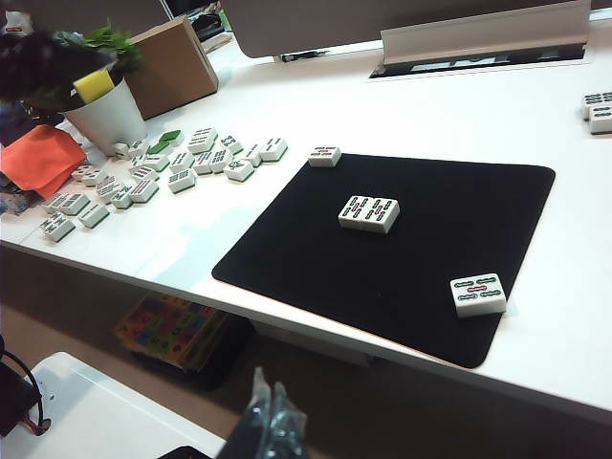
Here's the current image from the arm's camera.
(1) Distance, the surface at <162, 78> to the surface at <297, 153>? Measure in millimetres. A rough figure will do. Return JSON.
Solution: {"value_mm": 523}
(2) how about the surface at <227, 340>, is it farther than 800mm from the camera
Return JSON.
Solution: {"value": true}
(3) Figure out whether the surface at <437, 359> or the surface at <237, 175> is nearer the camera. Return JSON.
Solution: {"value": "surface at <437, 359>"}
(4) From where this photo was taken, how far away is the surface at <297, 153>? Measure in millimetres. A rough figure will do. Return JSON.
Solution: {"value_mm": 759}
